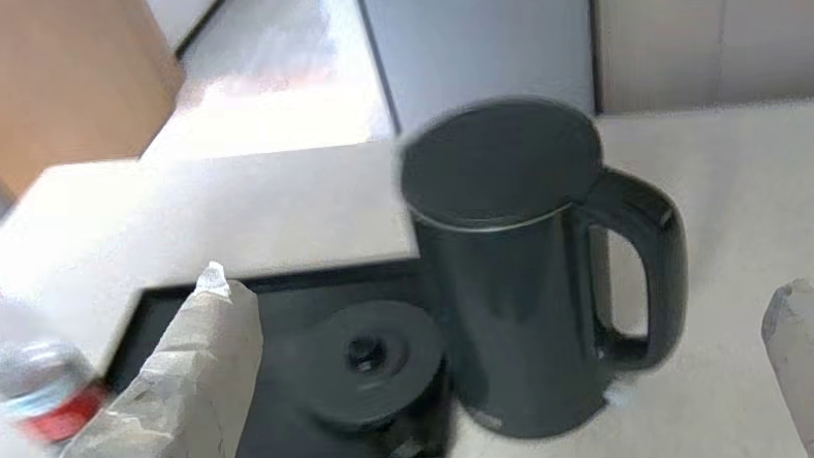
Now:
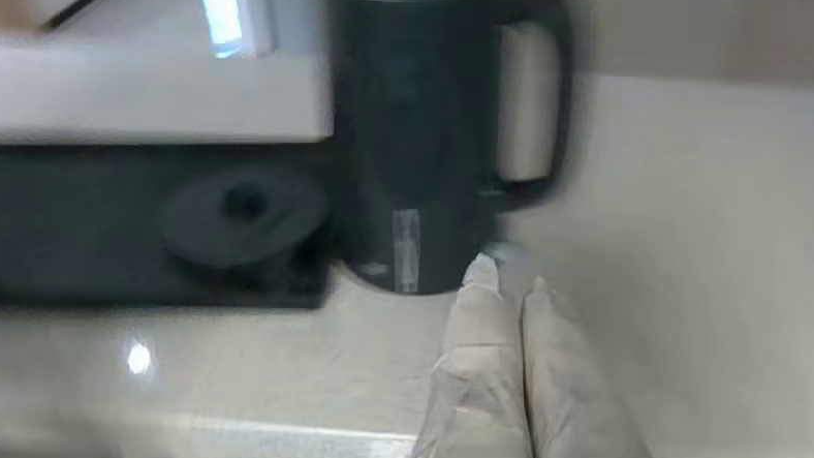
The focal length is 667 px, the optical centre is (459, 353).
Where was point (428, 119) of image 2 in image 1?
[523, 310]
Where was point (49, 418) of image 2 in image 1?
out of view
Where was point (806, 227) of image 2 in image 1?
out of view
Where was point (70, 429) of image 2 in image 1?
out of view
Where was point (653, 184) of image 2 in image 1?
[782, 258]
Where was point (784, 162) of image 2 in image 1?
out of view
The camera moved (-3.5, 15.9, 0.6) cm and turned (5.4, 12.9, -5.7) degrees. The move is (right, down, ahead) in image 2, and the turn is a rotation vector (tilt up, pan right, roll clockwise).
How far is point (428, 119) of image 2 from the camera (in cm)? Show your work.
In image 1: (523, 310)
Lens distortion: small
With the camera's turn undone = (523, 310) rotated by (-5.4, -12.9, 5.7) degrees = (373, 372)
Parallax in y = 372 − 119 = 253 px
Pixels from centre = 372 − 353 = 19 px
Depth = (focal length × move down − pixels from centre × move ahead) / parallax = (667 × 15.9 − 19 × 0.6) / 253 = (10605.3 − 11.4) / 253 = 10593.9 / 253 = 41.9 cm
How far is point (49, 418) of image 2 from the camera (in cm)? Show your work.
In image 1: out of view, so can't triangulate
Estimated depth ≈ 41.5 cm
